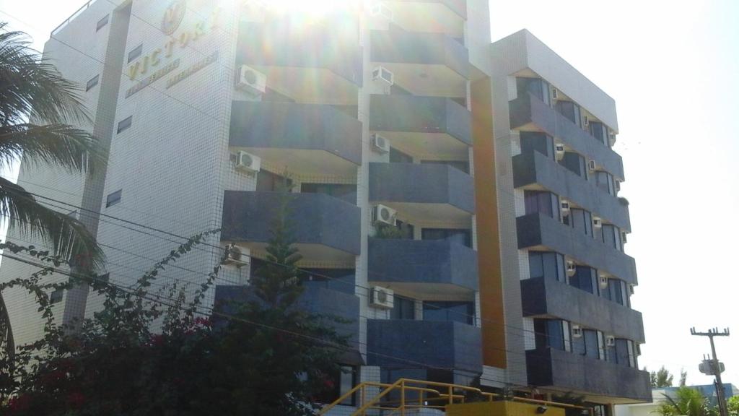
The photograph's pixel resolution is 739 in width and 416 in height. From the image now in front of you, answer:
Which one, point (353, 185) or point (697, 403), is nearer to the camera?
point (353, 185)

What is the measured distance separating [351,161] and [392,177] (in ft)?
5.28

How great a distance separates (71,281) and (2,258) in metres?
13.7

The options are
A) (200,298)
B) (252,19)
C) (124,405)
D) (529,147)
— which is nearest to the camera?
(124,405)

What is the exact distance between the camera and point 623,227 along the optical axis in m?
34.2

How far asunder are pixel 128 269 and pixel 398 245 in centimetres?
796

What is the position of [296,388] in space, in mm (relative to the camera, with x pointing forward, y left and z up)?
(16406, 1500, -3738)

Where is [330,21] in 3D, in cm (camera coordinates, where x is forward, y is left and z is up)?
(2459, 120, 578)

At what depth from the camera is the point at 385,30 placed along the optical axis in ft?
89.1

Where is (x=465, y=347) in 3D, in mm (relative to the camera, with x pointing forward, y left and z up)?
(23594, -2865, -4152)

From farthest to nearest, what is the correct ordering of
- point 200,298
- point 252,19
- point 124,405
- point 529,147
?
point 529,147, point 252,19, point 200,298, point 124,405

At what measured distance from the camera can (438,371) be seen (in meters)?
23.4

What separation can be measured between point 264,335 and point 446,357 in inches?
330

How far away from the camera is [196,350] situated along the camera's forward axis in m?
16.7

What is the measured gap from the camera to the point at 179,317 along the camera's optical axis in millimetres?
18422

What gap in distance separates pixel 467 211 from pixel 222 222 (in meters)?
8.64

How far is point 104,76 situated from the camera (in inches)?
1114

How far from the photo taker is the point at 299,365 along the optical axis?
53.3 feet

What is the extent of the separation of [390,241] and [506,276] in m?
5.98

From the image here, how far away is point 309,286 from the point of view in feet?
69.1

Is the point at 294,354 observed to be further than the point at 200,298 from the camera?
No

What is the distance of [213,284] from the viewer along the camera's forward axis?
786 inches

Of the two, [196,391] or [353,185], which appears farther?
[353,185]
